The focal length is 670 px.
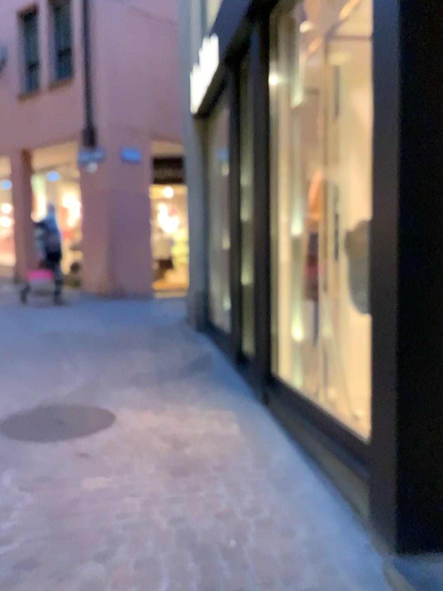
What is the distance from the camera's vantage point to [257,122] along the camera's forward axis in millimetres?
4406

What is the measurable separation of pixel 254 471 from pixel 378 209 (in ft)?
5.12

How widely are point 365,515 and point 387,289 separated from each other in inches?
37.5

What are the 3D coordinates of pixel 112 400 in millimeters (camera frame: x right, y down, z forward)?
(-768, 744, 4684)

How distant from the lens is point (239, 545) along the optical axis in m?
2.52

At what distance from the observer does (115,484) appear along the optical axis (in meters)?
3.15

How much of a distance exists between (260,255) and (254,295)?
29 cm

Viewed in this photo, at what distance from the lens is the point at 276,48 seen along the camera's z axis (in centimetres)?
421

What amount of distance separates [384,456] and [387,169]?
99cm

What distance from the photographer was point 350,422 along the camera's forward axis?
128 inches

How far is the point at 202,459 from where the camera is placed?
3461mm

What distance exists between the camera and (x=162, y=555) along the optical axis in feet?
8.10

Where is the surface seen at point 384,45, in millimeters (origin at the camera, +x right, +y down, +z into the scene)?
(560, -859, 2318)

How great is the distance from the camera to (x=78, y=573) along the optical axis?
2360 millimetres

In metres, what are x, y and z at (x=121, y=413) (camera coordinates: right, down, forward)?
(-0.65, 0.77, 4.36)

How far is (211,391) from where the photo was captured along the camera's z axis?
484 centimetres
